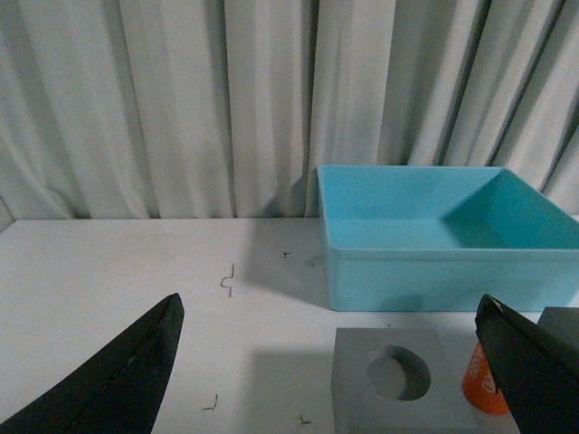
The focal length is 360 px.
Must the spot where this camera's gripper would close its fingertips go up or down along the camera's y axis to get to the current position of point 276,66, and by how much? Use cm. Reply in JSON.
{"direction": "up", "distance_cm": 23.6}

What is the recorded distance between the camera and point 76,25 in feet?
1.480

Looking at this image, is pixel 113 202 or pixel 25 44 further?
pixel 113 202

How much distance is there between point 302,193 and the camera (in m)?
0.612

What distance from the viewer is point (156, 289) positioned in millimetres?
487

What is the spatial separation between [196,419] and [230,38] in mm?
441

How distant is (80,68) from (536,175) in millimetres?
715

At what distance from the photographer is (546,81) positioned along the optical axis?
507mm

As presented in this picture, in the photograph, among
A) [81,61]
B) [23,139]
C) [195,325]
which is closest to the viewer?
[195,325]

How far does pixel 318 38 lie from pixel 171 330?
46.8 cm

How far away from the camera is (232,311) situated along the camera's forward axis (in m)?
0.453

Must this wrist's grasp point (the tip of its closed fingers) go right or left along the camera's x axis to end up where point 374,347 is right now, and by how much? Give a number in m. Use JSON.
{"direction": "right", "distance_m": 0.064}

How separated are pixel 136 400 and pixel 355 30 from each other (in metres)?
0.493

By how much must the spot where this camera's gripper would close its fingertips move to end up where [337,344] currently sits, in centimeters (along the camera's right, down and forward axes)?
(3.3, 8.5, 21.0)

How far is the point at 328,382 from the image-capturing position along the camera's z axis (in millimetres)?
368

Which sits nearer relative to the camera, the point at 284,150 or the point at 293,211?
the point at 284,150

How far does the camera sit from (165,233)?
0.599 m

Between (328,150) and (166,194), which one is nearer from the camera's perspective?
(328,150)

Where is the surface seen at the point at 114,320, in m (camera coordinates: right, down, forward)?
(-0.214, 0.121, 0.440)

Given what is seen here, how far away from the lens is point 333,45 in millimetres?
468

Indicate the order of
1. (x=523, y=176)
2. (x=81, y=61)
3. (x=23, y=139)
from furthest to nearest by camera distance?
(x=523, y=176)
(x=23, y=139)
(x=81, y=61)

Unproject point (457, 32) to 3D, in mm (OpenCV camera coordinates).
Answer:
(222, -251, 471)

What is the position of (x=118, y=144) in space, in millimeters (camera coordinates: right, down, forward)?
(-261, -120, 552)

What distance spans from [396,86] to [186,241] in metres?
0.398

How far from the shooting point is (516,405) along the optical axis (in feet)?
0.280

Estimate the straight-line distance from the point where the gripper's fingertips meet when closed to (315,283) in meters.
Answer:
0.401

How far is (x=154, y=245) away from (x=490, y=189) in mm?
553
